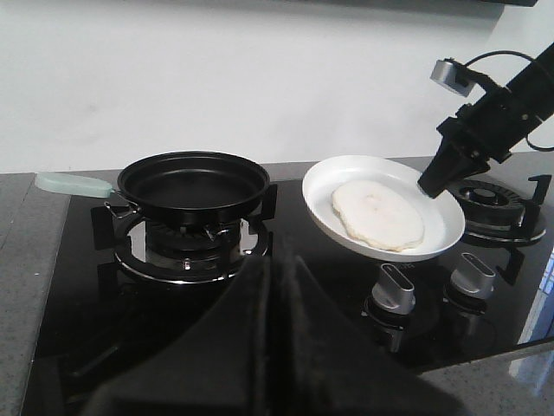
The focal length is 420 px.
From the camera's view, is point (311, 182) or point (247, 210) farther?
point (311, 182)

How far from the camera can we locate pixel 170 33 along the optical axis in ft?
2.172

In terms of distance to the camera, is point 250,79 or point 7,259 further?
point 250,79

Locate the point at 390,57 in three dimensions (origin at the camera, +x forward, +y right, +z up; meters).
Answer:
(0.810, 0.215, 0.249)

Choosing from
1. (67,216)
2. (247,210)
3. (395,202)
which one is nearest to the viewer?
(247,210)

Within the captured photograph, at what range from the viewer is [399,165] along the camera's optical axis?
55.4 centimetres

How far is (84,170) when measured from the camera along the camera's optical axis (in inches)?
27.89

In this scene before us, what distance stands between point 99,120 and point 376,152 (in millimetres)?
534

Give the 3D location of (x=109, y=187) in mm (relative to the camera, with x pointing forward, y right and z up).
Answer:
(404, -159, 1)

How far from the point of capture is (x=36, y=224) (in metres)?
0.534

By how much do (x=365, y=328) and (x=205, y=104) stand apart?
0.477 metres

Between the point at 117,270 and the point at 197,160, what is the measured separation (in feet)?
0.555

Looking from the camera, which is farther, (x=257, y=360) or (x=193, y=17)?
(x=193, y=17)

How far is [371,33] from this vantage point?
777 millimetres

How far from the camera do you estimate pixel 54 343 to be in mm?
351

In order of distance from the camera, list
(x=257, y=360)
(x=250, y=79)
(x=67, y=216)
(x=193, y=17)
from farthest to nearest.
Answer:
(x=250, y=79) → (x=193, y=17) → (x=67, y=216) → (x=257, y=360)

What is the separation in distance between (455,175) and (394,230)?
0.352 ft

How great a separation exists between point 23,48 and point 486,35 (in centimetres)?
82.7

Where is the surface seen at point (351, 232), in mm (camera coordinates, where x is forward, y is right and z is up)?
(432, 75, -45)

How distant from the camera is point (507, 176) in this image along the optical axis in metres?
0.839

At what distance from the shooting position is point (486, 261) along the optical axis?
51.9cm

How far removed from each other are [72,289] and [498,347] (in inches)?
15.85

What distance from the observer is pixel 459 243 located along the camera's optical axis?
0.563 metres
